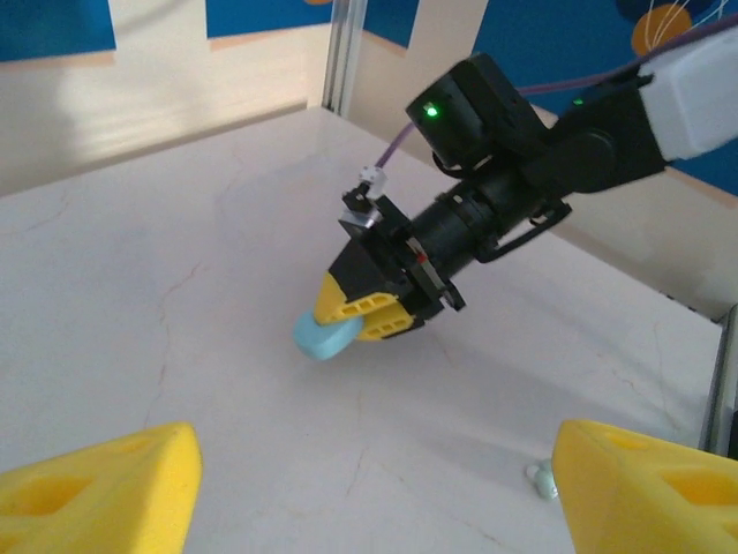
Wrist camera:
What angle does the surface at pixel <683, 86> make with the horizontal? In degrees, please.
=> 77
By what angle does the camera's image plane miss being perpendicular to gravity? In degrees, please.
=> 48
